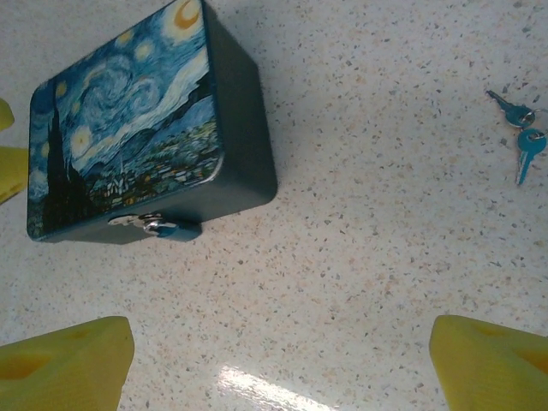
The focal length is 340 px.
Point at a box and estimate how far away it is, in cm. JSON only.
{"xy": [151, 128], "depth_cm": 20.1}
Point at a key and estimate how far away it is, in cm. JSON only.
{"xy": [532, 140], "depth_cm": 17.9}
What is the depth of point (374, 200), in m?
0.212
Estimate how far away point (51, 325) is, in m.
0.325
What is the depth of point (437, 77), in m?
0.208
